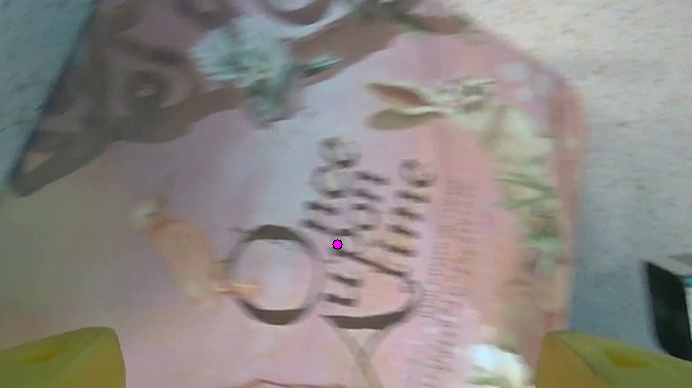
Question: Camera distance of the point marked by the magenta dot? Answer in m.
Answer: 0.157 m.

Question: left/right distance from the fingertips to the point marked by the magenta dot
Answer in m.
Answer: Right by 0.002 m.

